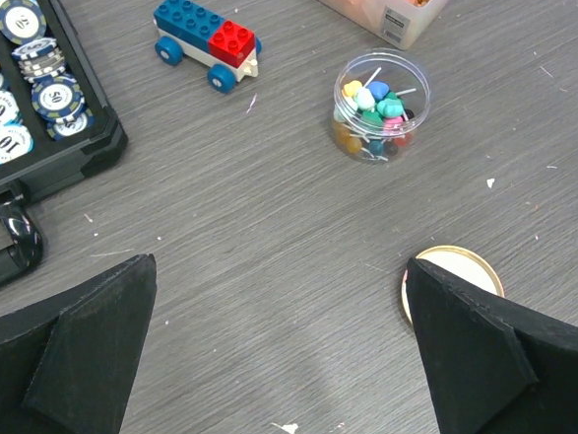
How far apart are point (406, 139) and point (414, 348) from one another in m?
0.18

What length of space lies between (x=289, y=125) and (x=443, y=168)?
15.3cm

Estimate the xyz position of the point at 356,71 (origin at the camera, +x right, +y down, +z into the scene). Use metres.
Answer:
(0.064, -0.138, 0.403)

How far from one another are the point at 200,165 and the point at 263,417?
223 mm

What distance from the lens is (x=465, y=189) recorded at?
396 millimetres

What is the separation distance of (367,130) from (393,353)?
18.8cm

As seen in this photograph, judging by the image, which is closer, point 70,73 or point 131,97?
point 70,73

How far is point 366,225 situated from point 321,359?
12.2cm

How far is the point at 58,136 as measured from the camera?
14.10 inches

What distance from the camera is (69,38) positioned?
0.39 metres

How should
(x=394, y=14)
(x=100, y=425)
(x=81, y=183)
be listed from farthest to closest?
(x=394, y=14) → (x=81, y=183) → (x=100, y=425)

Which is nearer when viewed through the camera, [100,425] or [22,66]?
[100,425]

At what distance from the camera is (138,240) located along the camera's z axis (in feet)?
1.21

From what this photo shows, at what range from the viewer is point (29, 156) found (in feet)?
1.12

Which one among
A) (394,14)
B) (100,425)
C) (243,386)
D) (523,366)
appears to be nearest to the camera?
(523,366)

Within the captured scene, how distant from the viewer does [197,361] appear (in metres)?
0.34

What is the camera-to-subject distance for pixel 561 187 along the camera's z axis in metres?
0.40

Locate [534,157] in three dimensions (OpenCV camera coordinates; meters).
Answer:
(0.237, -0.058, 0.409)

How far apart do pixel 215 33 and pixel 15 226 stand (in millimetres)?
239

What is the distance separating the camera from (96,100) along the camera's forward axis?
1.182 ft

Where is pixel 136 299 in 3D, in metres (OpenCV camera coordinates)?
(-0.047, 0.025, 0.130)

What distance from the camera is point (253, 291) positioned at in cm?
35.8

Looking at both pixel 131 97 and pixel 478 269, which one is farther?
pixel 131 97
